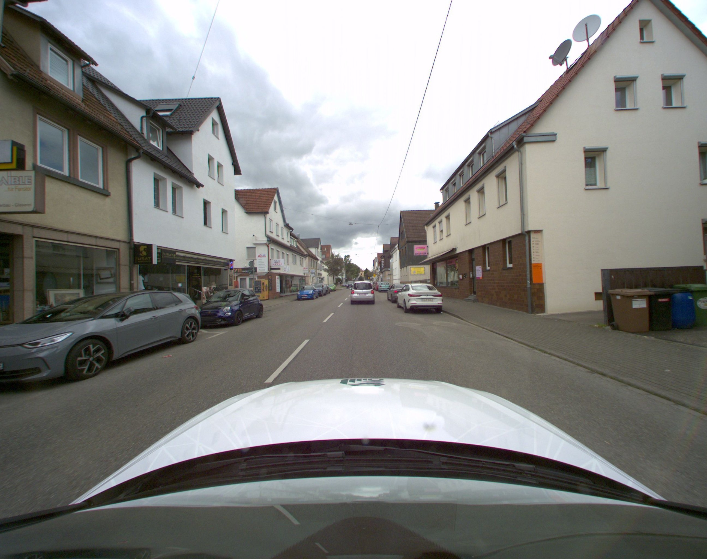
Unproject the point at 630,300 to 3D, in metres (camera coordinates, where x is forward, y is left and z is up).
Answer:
(6.58, -6.76, -0.55)

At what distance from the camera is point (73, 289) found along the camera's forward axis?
942 cm

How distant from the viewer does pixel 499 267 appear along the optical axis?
12647 millimetres

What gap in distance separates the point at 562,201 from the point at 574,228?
1133 mm

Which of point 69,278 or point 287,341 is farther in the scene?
point 69,278

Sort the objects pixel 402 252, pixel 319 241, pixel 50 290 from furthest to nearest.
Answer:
pixel 319 241 > pixel 402 252 > pixel 50 290

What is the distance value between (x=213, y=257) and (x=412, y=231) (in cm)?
2818

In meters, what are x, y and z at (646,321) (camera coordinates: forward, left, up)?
(6.59, -7.19, -1.07)

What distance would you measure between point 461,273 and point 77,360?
677 inches

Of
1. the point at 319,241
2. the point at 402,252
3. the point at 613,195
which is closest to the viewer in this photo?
the point at 613,195

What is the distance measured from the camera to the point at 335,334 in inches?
304

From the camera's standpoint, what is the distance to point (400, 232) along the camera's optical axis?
43829 mm

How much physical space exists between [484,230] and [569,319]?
653 centimetres

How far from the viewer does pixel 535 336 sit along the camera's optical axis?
691 cm

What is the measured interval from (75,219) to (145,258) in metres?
2.41

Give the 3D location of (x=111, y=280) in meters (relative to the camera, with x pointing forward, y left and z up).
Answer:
(10.13, 9.45, -0.10)

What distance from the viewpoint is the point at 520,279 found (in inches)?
433

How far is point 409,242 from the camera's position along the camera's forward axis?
1471 inches

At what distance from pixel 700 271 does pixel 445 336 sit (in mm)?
7401

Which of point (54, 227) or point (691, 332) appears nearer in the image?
point (691, 332)

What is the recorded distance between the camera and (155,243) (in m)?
11.7

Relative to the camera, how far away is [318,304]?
19.0 metres
